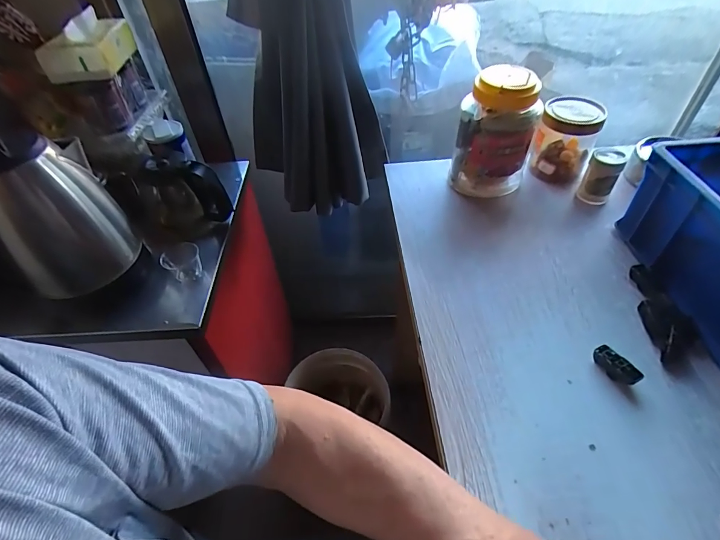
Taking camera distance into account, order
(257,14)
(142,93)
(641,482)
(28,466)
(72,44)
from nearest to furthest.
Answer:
1. (28,466)
2. (641,482)
3. (257,14)
4. (72,44)
5. (142,93)

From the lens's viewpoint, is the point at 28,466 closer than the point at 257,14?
Yes

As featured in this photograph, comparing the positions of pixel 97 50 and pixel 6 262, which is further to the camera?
pixel 6 262

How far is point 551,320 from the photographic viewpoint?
1.518 ft

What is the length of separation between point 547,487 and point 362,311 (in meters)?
0.995

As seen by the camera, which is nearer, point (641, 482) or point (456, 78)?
point (641, 482)

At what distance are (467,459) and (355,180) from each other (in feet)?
1.601

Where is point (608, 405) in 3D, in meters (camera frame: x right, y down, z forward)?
(0.249, 0.136, 0.393)

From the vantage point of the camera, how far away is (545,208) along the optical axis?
0.614m

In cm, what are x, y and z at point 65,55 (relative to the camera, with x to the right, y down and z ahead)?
(-39.6, -28.8, 52.8)

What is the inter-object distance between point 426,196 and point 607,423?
0.388 metres

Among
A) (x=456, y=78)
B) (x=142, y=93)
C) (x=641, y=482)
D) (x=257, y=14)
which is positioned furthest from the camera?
(x=456, y=78)

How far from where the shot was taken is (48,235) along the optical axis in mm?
493

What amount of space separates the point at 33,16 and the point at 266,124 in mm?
360

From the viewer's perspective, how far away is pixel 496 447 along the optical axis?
1.218 ft

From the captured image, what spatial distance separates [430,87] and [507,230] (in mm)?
662

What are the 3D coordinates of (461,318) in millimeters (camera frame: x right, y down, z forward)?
(123, 58, 473)

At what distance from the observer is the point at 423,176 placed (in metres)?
0.657

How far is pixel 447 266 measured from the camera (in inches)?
21.06

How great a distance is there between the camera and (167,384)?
0.915 feet

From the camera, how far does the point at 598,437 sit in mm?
372

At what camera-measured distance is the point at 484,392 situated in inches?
16.10

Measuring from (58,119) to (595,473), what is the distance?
83.6 centimetres
